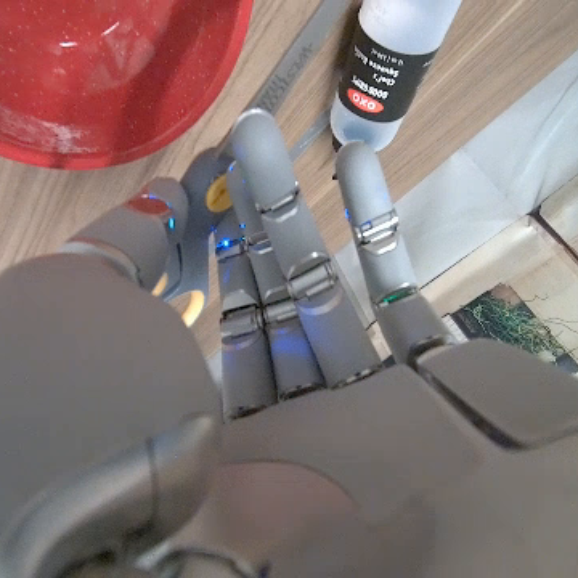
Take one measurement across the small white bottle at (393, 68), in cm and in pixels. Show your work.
Real span ≈ 5.5 cm
Opposite edges: (350, 47), (420, 82)
Apparent span = √((420 − 350)² + (82 − 47)²) = 78 px
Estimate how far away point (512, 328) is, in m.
0.458
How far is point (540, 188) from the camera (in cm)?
45.5
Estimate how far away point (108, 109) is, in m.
0.199
